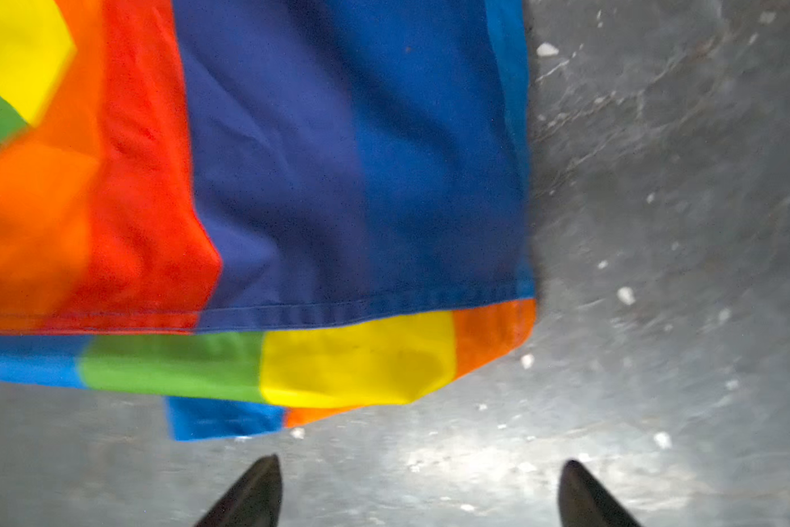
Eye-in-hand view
Tell me whether the fabric located at (213, 175) is above or below the gripper axis in the wrist view, and how far. Report lengths in millimetres. -> 41 up
how far forward along the gripper's axis is the fabric located at (213, 175) relative to the finger tips
Report lengths in millimetres. Number only. -> 108
How far to the side of the end effector does the fabric located at (213, 175) lie in millimetres? -> 93 to the left
